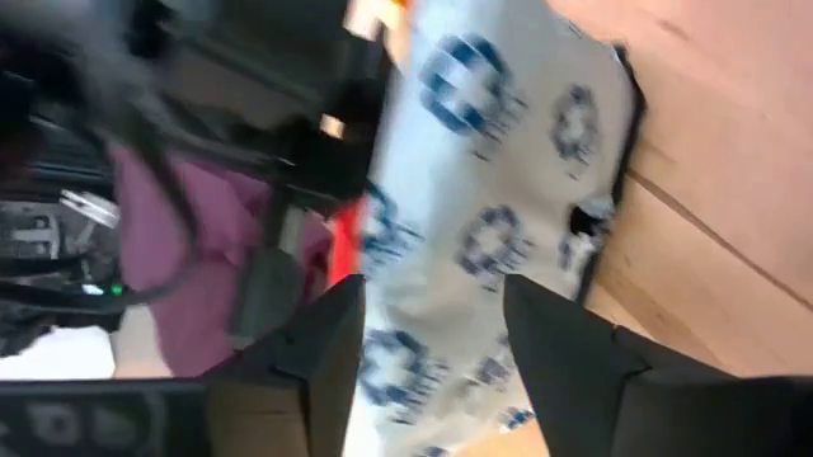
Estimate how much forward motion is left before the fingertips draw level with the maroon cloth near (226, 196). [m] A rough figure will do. Roughly 0.19 m.
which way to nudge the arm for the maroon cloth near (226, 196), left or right Hmm, left.
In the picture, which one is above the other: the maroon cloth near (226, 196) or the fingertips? In the picture, the maroon cloth near (226, 196) is above the fingertips.
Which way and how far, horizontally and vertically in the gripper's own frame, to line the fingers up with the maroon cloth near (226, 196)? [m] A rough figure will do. Shift 0.14 m to the left and 0.03 m down.
